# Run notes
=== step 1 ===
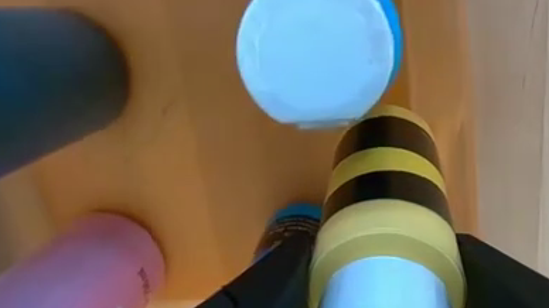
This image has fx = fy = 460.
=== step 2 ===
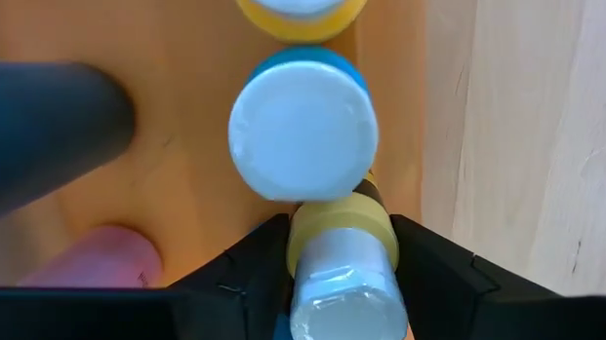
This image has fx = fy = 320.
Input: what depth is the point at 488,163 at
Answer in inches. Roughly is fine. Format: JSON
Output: {"estimate_in": 6}
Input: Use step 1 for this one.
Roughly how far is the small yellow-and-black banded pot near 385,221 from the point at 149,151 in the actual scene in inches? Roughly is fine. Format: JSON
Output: {"estimate_in": 5}
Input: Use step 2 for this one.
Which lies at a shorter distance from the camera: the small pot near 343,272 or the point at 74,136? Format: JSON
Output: {"estimate": "small pot near 343,272"}
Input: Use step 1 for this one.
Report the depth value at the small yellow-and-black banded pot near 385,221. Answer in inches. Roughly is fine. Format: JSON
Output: {"estimate_in": 3}
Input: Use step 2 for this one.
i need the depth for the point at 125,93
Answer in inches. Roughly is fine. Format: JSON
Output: {"estimate_in": 6}
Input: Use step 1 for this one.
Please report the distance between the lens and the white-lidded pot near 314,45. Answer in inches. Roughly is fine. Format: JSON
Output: {"estimate_in": 3}
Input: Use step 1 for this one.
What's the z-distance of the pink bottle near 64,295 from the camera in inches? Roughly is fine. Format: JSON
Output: {"estimate_in": 7}
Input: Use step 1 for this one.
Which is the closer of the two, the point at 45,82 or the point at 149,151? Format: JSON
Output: {"estimate": "point at 45,82"}
